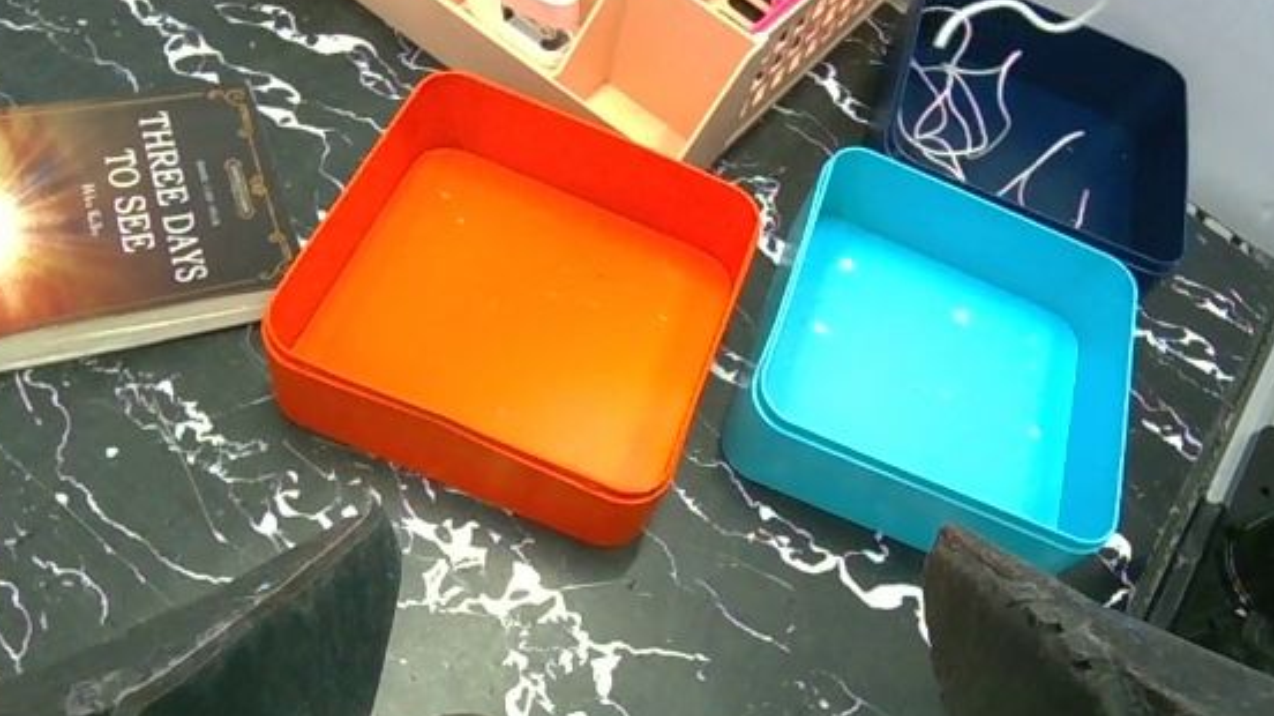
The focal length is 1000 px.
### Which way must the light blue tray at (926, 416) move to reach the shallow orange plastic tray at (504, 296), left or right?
Left.

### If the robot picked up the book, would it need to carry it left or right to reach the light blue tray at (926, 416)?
Right.

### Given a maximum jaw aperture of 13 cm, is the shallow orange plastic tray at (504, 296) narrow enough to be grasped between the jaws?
No.

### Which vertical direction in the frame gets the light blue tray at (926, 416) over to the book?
Up.

